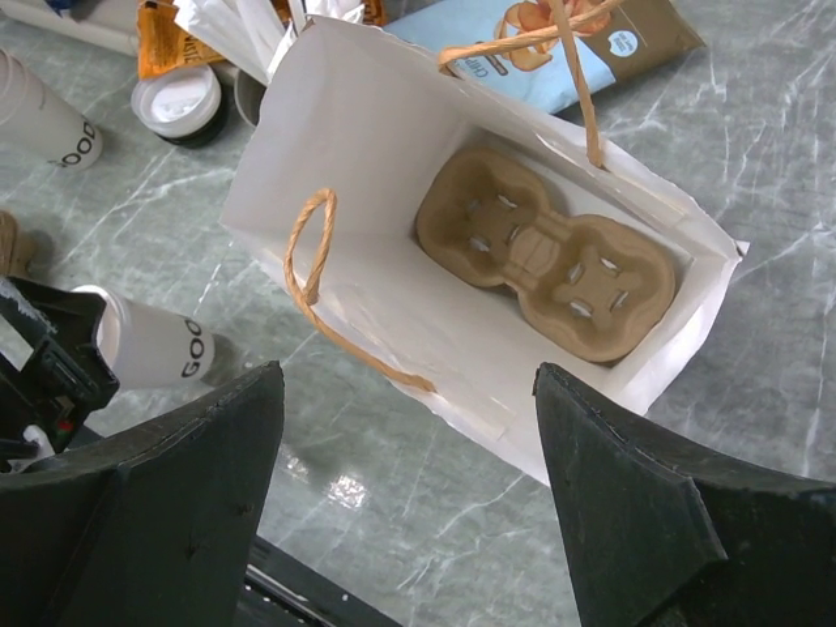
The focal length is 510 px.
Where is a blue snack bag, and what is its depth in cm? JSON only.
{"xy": [640, 35], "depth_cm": 46.4}
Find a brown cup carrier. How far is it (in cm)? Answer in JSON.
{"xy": [593, 284], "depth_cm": 44.1}
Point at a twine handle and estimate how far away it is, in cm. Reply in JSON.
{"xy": [306, 297], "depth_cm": 20.5}
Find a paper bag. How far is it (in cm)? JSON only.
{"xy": [379, 123], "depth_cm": 31.6}
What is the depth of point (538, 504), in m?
0.433
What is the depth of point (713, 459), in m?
0.082
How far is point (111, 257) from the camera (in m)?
0.570
